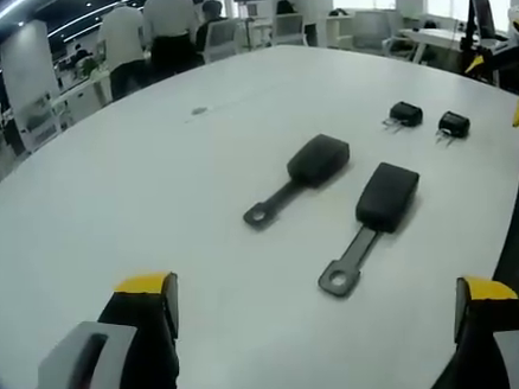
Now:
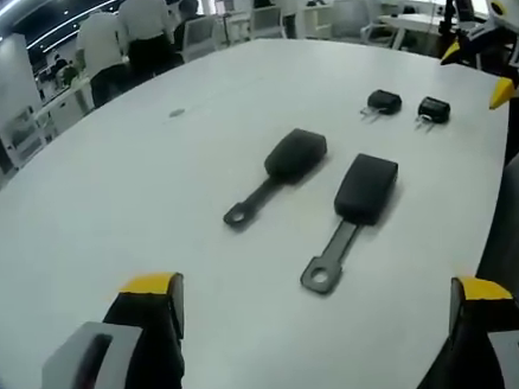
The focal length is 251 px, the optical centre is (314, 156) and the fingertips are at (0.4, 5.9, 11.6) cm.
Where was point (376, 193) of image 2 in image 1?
[397, 202]
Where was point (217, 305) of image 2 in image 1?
[231, 302]
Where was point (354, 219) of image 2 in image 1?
[374, 226]
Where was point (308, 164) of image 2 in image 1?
[331, 169]
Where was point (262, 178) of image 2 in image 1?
[284, 180]
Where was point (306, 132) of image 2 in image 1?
[330, 138]
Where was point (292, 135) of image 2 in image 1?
[315, 140]
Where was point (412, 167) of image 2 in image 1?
[433, 179]
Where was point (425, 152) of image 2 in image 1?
[445, 164]
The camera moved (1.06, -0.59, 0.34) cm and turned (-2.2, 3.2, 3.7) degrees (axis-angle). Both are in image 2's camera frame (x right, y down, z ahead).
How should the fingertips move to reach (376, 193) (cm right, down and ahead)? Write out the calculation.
Same point in image 1: (397, 202)
Lens distortion: small
Without the rotation = (397, 202) rotated by (2.2, -3.2, -3.7) degrees = (384, 187)
Shift in x = 384 - 376 = 8 px, too small to triangulate
Estimated depth: about 23.8 cm
Right of the camera: about 6.1 cm
Down from the camera: about 3.6 cm
From the fingertips = (right, down, depth) - fingertips = (6.1, 3.6, 23.8) - (0.4, 5.9, 11.6) = (5.7, -2.3, 12.2) cm
Between the fingers? no
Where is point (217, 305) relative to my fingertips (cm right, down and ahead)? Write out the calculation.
Same point in image 1: (231, 302)
Lens distortion: too large to triangulate
Estimated depth: about 17.3 cm
Right of the camera: about -8.1 cm
Down from the camera: about 12.5 cm
From the fingertips = (right, down, depth) - fingertips = (-8.1, 12.5, 17.3) - (0.4, 5.9, 11.6) = (-8.5, 6.6, 5.7) cm
Between the fingers? no
